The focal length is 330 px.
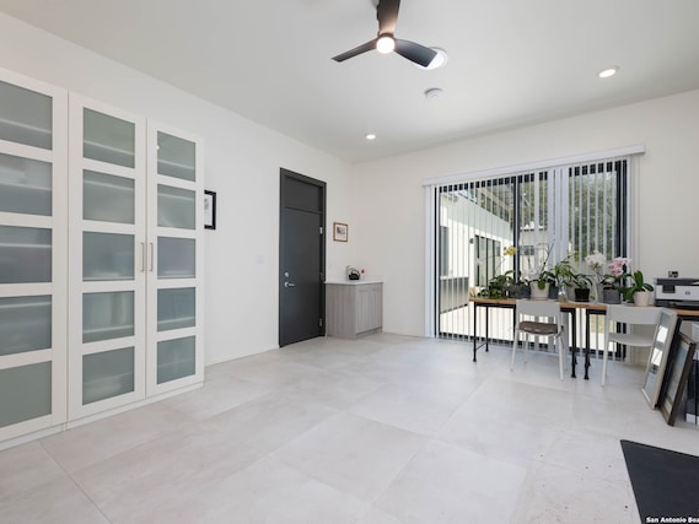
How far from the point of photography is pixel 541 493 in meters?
1.67

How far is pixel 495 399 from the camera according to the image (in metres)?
2.85

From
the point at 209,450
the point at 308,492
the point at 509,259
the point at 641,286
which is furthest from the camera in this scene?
the point at 509,259

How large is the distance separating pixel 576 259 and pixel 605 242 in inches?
13.7

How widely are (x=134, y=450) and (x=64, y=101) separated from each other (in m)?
2.44

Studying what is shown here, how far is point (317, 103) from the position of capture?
12.6 ft

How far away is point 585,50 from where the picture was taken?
2.80 meters

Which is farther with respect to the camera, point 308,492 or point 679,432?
point 679,432

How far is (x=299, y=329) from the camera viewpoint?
5059 millimetres

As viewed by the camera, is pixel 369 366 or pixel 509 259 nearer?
pixel 369 366

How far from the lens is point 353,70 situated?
3184 mm

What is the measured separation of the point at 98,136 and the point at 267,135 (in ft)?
7.35

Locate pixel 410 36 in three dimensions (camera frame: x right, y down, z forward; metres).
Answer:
(0.50, -1.85, 2.72)

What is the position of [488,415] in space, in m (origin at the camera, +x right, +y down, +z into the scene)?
(1.07, 1.18, 2.54)

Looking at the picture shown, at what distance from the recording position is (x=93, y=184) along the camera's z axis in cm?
260

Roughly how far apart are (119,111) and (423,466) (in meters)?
3.36

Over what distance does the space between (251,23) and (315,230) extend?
121 inches

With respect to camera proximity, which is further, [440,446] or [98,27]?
[98,27]

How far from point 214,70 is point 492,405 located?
3927 millimetres

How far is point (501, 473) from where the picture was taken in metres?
1.84

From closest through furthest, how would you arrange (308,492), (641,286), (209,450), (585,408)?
(308,492), (209,450), (585,408), (641,286)

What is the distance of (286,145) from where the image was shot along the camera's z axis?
4860mm

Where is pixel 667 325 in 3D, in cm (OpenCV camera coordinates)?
(269, 54, 276)
